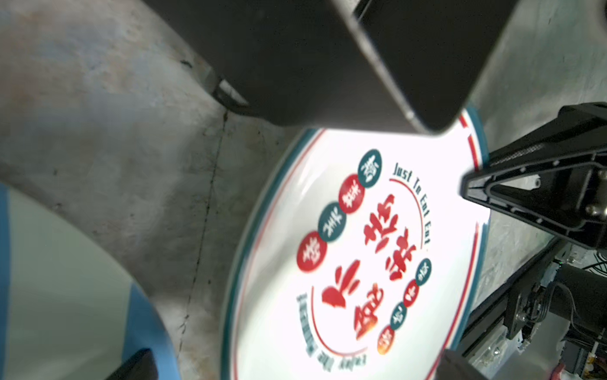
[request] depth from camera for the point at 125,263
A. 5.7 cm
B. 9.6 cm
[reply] B.
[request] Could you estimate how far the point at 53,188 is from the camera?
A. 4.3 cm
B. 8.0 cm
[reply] B.
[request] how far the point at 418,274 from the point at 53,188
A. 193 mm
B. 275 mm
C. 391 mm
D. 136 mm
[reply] A.
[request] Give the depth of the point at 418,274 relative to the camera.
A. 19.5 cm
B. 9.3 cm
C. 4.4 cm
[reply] A.
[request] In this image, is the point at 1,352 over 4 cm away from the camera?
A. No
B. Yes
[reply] B.
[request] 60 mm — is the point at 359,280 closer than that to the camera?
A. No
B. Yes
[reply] A.
